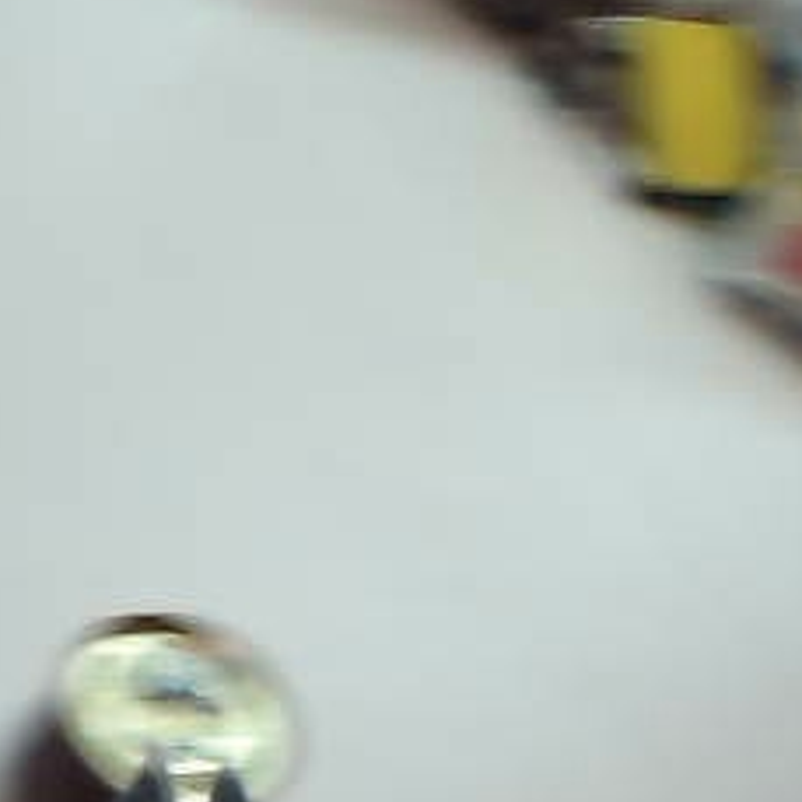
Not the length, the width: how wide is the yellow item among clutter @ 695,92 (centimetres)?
8.4 centimetres.
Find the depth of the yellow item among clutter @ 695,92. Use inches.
36.8 inches.
